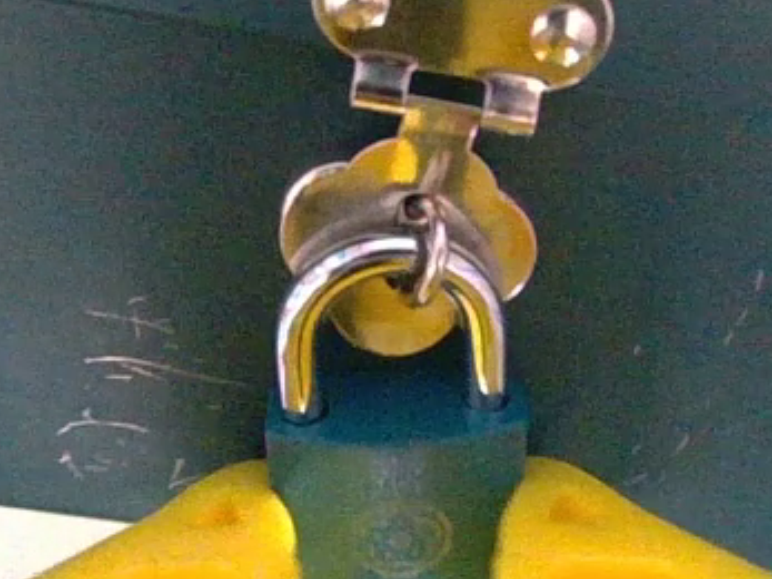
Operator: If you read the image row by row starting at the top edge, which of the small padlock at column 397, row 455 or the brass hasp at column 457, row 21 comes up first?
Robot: the brass hasp
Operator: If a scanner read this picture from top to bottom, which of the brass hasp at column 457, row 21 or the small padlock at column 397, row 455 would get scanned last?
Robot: the small padlock
